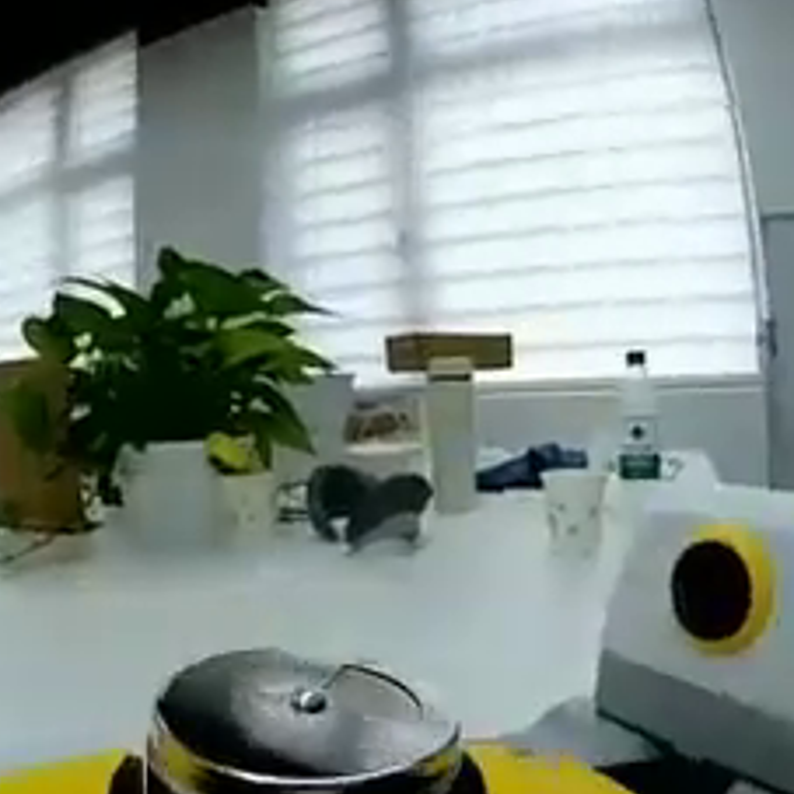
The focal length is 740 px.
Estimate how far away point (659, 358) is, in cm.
207.0
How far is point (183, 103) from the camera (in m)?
2.862
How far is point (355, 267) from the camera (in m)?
2.553
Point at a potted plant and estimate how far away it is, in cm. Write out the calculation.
Position in the image: (183, 369)
Edge pixels: (87, 478), (266, 273)
Size in pixels = √((266 − 87)² + (478 − 273)²) = 272 px
Real size ≈ 33.5 cm
Distance from the camera = focal length × real size / size in pixels = 740 × 33.5 / 272 = 91.1 cm
